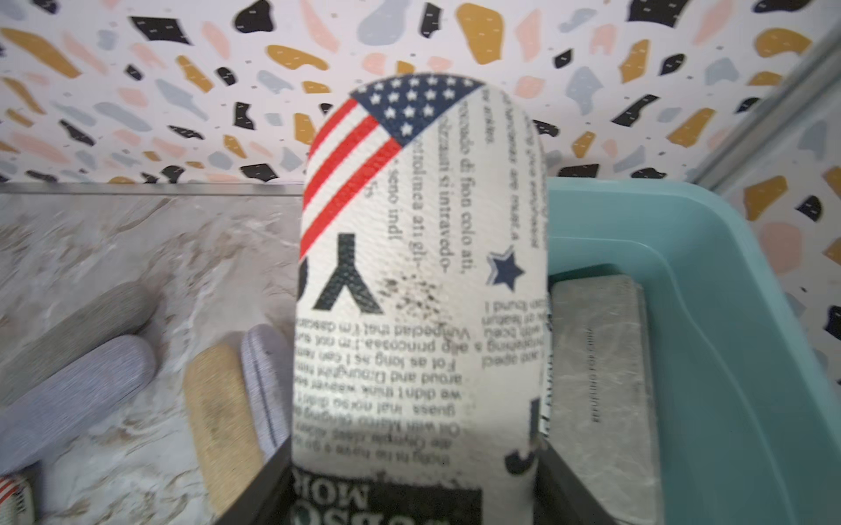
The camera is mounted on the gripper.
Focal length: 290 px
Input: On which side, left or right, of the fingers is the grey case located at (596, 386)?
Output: Right.
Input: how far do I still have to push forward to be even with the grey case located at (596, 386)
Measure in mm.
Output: 95 mm.
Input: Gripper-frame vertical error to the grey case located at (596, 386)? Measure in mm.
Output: 87 mm down.
